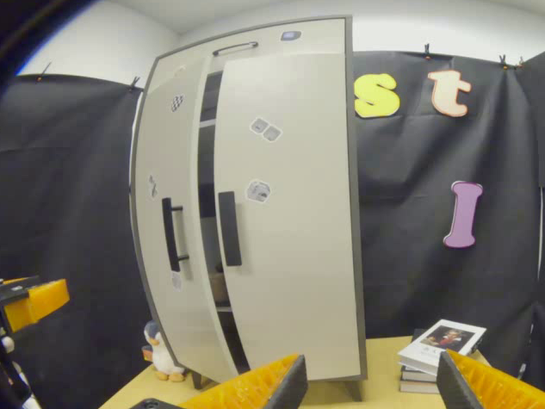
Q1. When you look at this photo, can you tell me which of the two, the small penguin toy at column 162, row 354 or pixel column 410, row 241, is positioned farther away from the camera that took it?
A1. Pixel column 410, row 241 is farther.

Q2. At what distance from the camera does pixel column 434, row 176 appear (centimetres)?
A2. Depth: 91 cm.

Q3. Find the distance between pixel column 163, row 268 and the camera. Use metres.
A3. Roughly 0.54 m.

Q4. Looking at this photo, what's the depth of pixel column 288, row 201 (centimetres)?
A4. I'd say 51 cm.

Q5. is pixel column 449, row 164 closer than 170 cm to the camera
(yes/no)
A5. Yes

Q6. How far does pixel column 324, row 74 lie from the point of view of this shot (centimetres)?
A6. Estimated at 50 cm.

